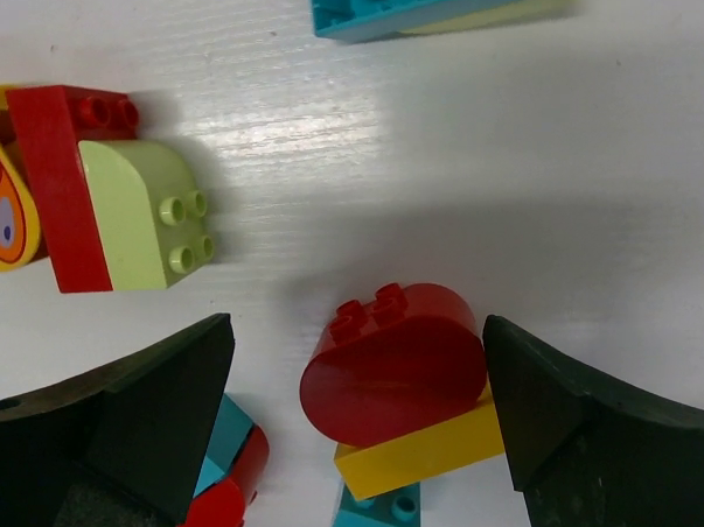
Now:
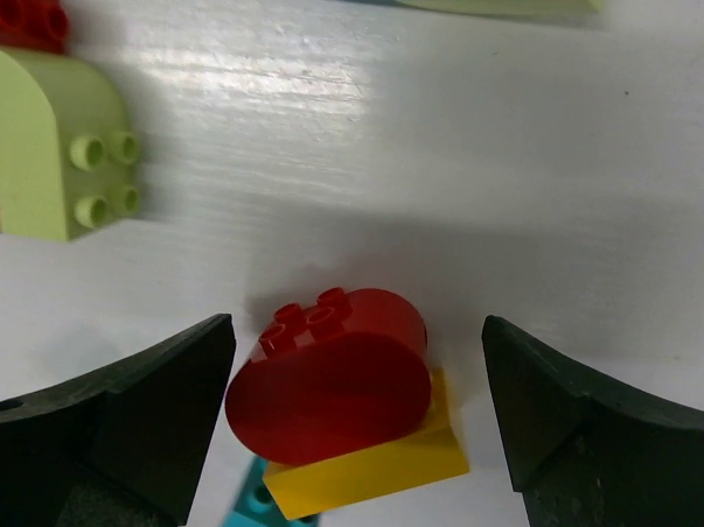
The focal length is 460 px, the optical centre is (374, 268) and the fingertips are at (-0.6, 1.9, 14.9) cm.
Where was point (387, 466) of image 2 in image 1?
[451, 441]
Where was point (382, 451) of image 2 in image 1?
[445, 427]
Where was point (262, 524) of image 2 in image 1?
[367, 517]
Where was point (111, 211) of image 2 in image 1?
[195, 258]
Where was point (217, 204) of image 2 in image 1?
[280, 236]
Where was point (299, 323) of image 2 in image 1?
[361, 316]
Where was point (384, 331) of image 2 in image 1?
[440, 313]
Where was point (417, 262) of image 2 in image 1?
[458, 253]
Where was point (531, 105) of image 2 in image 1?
[533, 93]
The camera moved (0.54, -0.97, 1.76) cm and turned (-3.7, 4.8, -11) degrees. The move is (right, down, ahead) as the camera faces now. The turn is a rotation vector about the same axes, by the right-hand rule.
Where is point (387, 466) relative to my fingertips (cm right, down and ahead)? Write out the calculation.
Same point in image 1: (451, 441)
Lens distortion: small
Corrected for the turn = (451, 441) rotated by (3.7, -4.8, 11) degrees = (380, 414)
Disparity in y = 414 - 466 = -52 px
Pixels from centre = 414 - 268 = 146 px
Depth = (focal length * move down - pixels from centre * move ahead) / disparity = (460 * (-0.97) - 146 * 1.76) / (-52) = (-446.2 - 256.96) / (-52) = -703.16 / (-52) = 13.5 cm
Right of the camera = (x - centre x) * depth / focal length = (387 - 374) * 13.5 / 460 = 0.4 cm
Down from the camera = (y - centre y) * depth / focal length = (466 - 268) * 13.5 / 460 = 5.8 cm
Offset = (right, down, depth) - fingertips = (0.4, 5.8, 13.5) - (-0.6, 1.9, 14.9) = (1.0, 3.9, -1.4) cm
Between the fingers? maybe
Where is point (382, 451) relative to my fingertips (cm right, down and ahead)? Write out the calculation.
Same point in image 1: (445, 427)
Lens distortion: small
Corrected for the turn = (445, 427) rotated by (3.7, -4.8, 11) degrees = (377, 400)
Disparity in y = 400 - 451 = -51 px
Pixels from centre = 400 - 268 = 132 px
Depth = (focal length * move down - pixels from centre * move ahead) / disparity = (460 * (-0.97) - 132 * 1.76) / (-51) = (-446.2 - 232.32) / (-51) = -678.52 / (-51) = 13.3 cm
Right of the camera = (x - centre x) * depth / focal length = (382 - 374) * 13.3 / 460 = 0.2 cm
Down from the camera = (y - centre y) * depth / focal length = (451 - 268) * 13.3 / 460 = 5.3 cm
Offset = (right, down, depth) - fingertips = (0.2, 5.3, 13.3) - (-0.6, 1.9, 14.9) = (0.8, 3.4, -1.6) cm
Between the fingers? maybe
